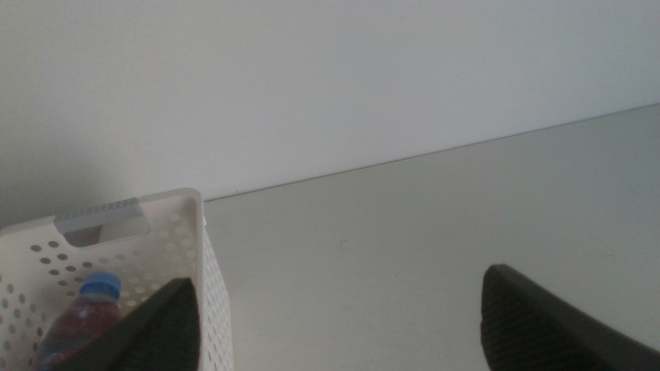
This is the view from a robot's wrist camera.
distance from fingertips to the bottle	33.6 cm
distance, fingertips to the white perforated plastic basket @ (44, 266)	40.0 cm
